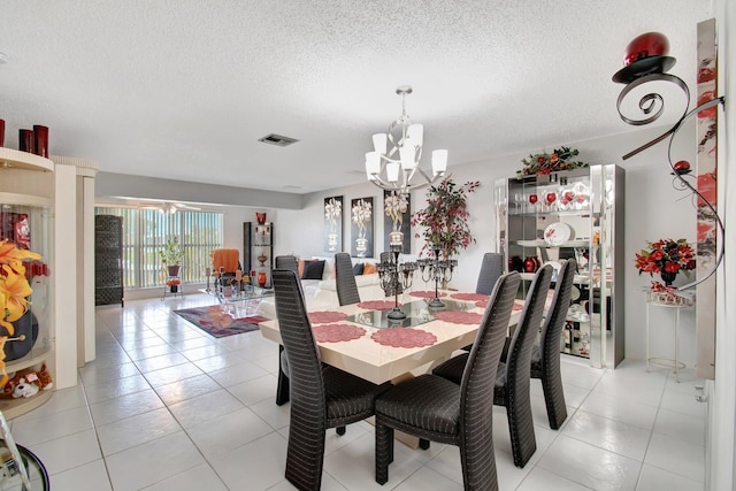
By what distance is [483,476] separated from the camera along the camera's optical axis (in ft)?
5.04

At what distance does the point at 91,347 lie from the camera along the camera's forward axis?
140 inches

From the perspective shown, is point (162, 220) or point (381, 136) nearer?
point (381, 136)

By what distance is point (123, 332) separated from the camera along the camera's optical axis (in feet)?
15.3

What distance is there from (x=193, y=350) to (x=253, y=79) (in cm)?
307

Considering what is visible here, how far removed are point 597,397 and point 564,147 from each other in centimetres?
244

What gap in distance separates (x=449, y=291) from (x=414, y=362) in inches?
75.0

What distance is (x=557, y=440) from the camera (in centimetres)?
214

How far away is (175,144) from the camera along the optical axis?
3.71 meters

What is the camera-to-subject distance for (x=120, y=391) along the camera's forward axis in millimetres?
2854

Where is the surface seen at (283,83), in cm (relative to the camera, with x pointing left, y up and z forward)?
(56, 108, 229)

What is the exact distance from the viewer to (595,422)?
2.36 m

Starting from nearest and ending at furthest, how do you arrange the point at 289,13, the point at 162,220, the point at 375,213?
the point at 289,13 → the point at 375,213 → the point at 162,220

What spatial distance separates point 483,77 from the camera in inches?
87.4

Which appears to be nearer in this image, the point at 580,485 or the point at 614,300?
the point at 580,485

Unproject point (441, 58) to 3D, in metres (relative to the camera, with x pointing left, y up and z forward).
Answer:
(-0.42, 1.08, 1.97)

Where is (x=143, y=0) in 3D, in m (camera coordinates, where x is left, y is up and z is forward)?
(0.98, 1.07, 1.50)

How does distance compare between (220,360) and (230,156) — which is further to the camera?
(230,156)

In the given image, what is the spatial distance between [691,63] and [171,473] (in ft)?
12.4

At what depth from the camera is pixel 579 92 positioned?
2.44m

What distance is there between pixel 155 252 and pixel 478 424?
8.11 metres

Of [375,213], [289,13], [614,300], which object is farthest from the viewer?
[375,213]

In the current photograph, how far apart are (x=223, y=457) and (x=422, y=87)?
8.62 ft
